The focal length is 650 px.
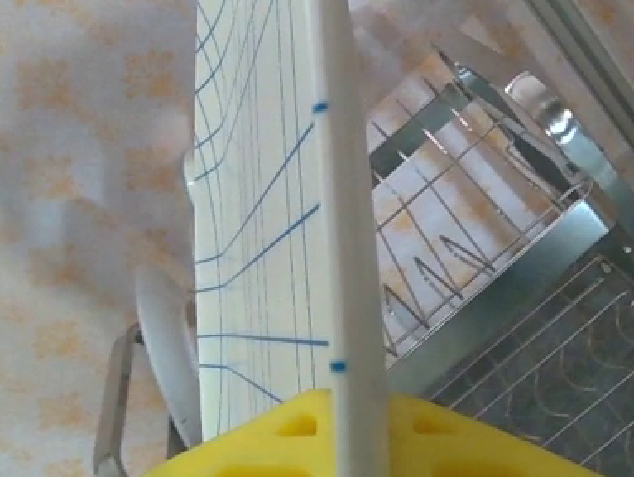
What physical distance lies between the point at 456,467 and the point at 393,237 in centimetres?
69.8

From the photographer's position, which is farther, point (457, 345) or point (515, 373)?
point (515, 373)

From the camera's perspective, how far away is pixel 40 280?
697 millimetres

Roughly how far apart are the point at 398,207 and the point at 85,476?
49.2 cm

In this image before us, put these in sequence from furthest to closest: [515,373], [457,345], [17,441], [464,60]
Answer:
1. [17,441]
2. [515,373]
3. [464,60]
4. [457,345]

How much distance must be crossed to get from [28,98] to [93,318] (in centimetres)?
24.7

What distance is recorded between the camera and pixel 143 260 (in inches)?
27.99

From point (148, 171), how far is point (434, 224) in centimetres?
33.1

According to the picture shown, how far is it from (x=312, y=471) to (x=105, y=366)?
73.5 cm

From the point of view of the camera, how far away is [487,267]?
81.0 cm

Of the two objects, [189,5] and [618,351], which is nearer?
[189,5]

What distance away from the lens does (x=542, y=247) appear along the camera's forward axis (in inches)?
14.08

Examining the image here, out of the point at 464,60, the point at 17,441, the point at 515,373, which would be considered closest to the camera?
the point at 464,60

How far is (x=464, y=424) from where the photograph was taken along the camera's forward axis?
8.1 centimetres

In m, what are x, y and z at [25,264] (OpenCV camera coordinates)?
(-0.296, 0.025, 0.686)

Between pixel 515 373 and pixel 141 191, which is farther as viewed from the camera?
pixel 515 373

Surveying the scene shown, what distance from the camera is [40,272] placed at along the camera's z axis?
0.694 metres

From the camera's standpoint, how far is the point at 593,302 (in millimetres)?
703

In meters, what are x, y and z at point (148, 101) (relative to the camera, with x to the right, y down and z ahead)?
(-0.164, -0.134, 0.637)

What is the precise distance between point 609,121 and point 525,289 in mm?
477

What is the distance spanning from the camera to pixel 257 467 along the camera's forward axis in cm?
7.4

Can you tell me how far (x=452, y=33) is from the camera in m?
0.483

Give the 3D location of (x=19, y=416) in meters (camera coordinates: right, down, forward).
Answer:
(-0.330, 0.196, 0.764)
